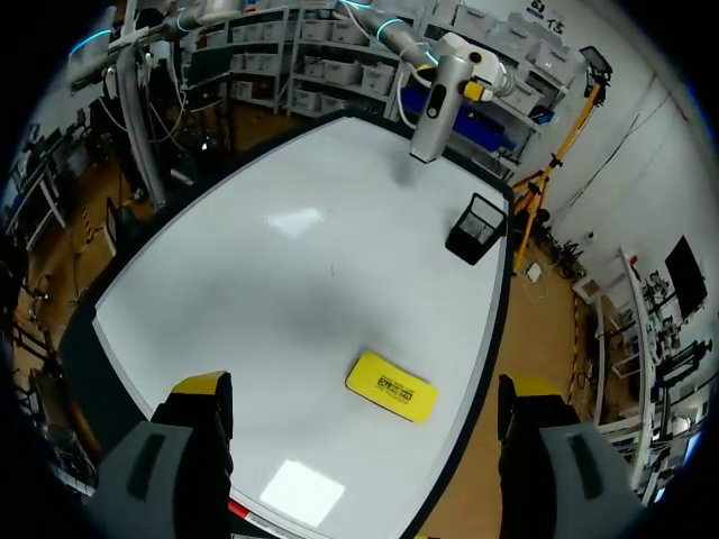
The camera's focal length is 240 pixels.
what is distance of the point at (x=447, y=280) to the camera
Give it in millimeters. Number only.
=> 386
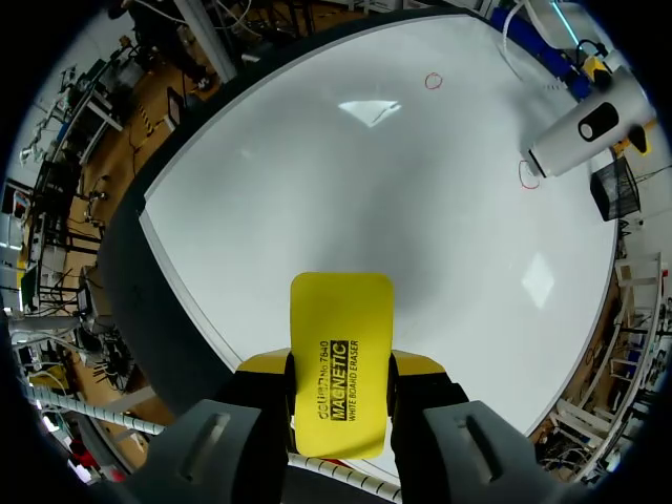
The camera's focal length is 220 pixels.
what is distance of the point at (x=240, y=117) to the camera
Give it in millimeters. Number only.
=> 198
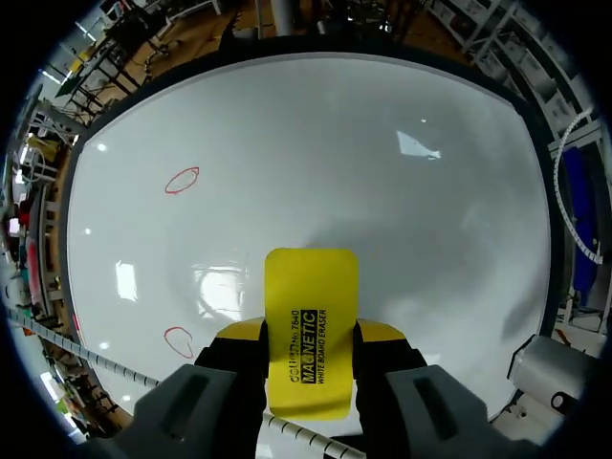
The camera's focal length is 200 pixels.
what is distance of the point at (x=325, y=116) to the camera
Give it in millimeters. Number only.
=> 160
